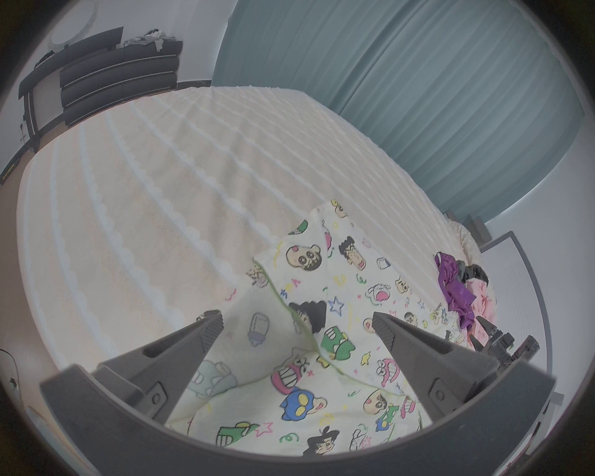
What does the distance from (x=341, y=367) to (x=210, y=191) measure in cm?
29.3

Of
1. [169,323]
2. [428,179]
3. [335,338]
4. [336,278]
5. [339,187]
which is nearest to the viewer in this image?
[169,323]

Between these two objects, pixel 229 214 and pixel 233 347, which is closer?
pixel 233 347

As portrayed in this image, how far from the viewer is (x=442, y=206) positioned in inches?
47.18

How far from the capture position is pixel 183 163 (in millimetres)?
215

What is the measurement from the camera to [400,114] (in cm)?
89.7

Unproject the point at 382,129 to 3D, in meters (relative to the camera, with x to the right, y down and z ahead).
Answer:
(0.687, -0.872, 1.040)

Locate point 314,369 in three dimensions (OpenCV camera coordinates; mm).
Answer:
(19, 146, 146)

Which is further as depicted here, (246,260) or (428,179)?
(428,179)

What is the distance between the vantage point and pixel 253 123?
0.369m

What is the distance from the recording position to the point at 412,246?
0.409 m

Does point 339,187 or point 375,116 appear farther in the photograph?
point 375,116

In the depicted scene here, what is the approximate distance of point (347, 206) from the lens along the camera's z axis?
1.138 feet

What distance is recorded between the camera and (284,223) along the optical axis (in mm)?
244

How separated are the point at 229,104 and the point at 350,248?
21.00 inches

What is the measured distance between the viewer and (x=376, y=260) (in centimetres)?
29.0

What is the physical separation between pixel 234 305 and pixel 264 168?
0.245 meters

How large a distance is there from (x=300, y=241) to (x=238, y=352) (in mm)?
157

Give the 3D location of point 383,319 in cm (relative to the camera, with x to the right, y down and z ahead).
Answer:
(4.8, 4.5, 7.7)

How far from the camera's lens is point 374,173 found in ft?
1.832

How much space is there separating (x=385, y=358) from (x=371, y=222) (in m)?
0.284

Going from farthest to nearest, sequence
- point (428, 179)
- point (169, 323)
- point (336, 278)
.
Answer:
point (428, 179) > point (336, 278) > point (169, 323)

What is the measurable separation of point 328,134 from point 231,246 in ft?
1.936
